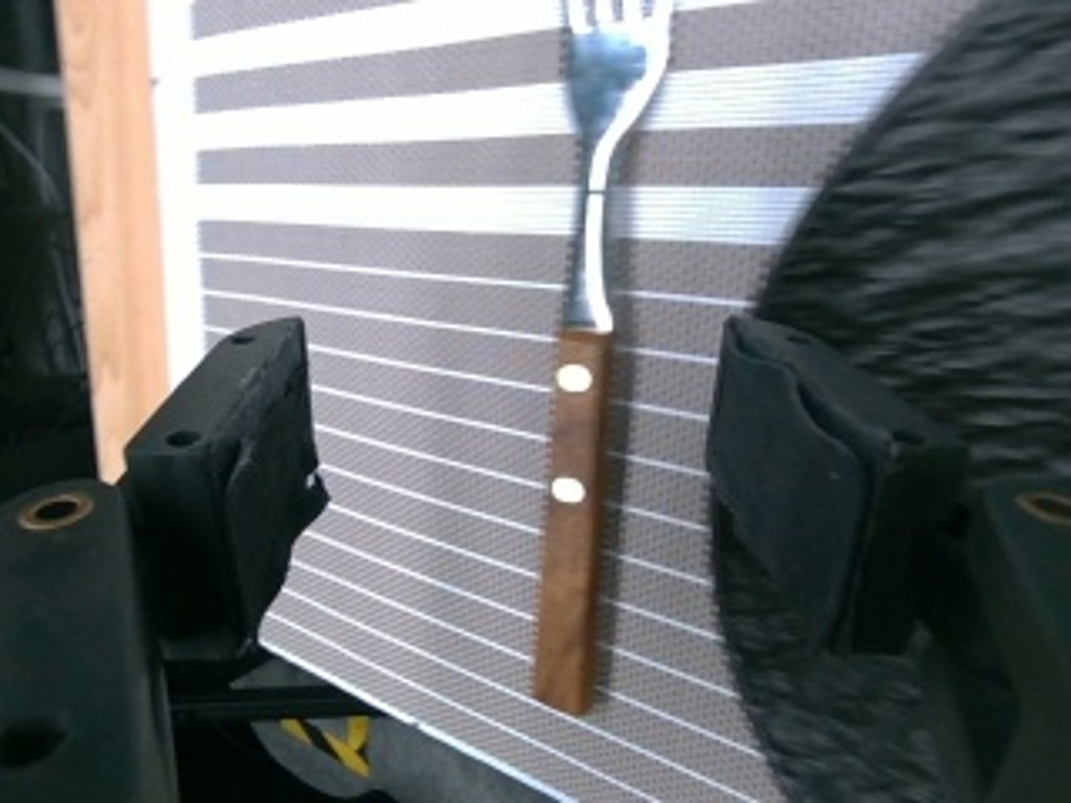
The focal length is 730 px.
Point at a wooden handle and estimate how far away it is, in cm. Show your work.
Location: (567, 644)
Edge pixels: (546, 521), (600, 524)
Size in pixels = √((600 − 546)² + (524 − 521)²) = 54 px
True size ≈ 1.3 cm
Depth = focal length × true size / size in pixels = 730 × 1.3 / 54 = 17.6 cm
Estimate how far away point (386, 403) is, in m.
0.22
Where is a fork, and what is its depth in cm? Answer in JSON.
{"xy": [620, 35], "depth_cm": 15.4}
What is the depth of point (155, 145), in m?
0.26
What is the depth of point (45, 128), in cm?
142.4
